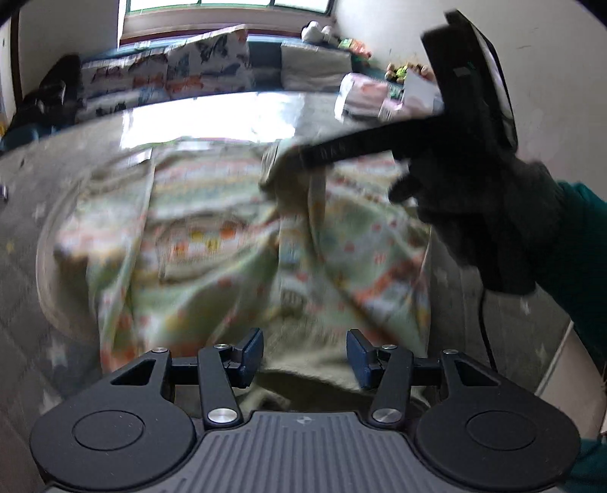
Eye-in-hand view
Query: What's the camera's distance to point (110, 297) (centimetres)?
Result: I'd estimate 16.6 cm.
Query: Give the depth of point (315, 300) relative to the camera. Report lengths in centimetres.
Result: Approximately 20.0 cm.
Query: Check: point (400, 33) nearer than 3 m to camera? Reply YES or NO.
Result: YES
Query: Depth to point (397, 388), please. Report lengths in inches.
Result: That's 2.9 in.
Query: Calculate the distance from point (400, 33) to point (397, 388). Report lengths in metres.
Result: My estimate is 2.614 m.
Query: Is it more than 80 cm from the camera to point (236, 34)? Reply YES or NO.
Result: YES
